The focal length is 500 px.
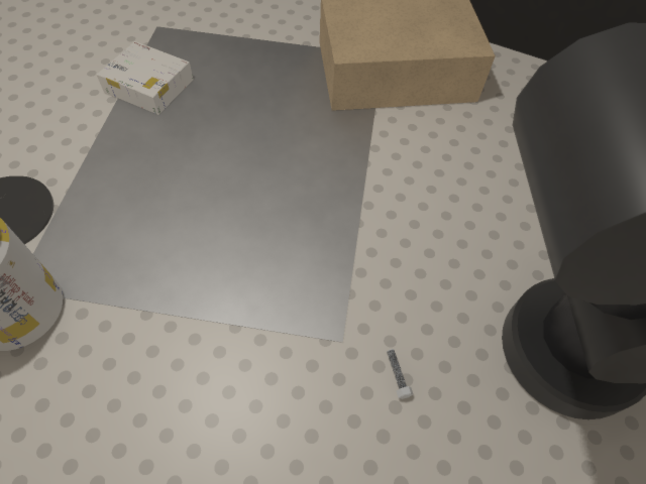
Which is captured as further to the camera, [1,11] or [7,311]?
[1,11]

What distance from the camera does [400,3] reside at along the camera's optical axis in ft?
2.155

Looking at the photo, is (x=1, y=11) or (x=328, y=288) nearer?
(x=328, y=288)

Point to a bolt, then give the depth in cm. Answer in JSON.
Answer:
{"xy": [399, 376], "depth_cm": 45.8}

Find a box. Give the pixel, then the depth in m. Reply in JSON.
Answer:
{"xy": [145, 77], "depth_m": 0.629}

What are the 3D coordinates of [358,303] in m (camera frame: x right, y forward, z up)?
(0.036, 0.506, -0.062)

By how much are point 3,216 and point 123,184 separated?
0.128m

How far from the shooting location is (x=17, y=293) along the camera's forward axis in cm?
41.7

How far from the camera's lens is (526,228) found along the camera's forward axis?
22.12 inches

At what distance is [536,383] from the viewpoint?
0.439 m

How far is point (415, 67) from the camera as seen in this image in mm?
606

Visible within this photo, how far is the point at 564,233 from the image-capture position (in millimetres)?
231

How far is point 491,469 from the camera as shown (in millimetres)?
426

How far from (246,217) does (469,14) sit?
1.294 ft

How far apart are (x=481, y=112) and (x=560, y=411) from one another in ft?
1.268

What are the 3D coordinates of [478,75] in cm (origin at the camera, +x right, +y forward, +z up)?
(19.6, 62.9, 21.0)

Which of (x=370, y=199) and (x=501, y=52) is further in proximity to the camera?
(x=501, y=52)

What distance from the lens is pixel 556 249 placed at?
240mm

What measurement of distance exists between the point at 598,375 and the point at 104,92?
2.091 feet
